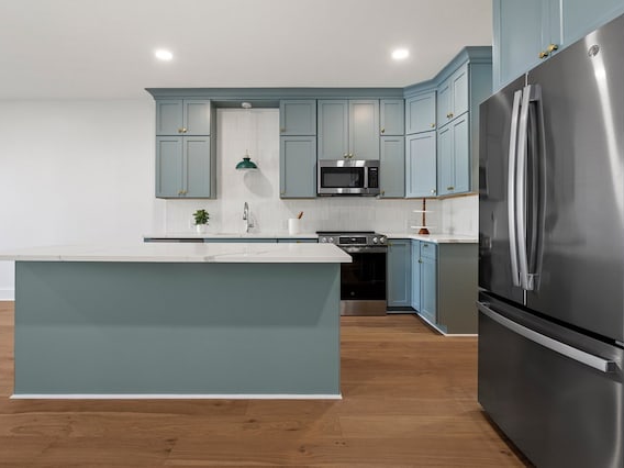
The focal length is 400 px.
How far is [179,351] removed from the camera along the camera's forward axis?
2.28 metres

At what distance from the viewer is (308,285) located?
2.30 metres

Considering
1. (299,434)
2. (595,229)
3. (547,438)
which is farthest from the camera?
(299,434)

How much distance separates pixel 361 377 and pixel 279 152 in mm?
3021

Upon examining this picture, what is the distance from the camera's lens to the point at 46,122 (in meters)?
5.11

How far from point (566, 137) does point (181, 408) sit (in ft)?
7.15

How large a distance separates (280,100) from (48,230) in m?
3.47

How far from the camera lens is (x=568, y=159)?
1366 mm

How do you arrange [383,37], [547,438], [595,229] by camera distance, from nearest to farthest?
1. [595,229]
2. [547,438]
3. [383,37]

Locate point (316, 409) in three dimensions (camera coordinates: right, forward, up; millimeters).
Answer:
(25, 2196, -960)

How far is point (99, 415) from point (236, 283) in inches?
39.0

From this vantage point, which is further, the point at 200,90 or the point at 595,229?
the point at 200,90

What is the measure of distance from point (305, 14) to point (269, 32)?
40 cm

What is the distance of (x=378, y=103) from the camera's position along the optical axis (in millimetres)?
4784

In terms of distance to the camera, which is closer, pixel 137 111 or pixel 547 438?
pixel 547 438

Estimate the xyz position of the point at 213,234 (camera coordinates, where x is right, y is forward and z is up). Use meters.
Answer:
(-1.15, 4.61, -0.01)

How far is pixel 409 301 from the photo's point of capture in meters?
4.53

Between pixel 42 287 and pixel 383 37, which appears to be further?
pixel 383 37

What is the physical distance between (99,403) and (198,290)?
2.74 feet

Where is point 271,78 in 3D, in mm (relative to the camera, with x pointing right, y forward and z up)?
(-441, 4349, 1695)

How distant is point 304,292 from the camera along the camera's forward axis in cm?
230

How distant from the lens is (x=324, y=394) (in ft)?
7.61

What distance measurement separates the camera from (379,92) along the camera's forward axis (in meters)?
4.75
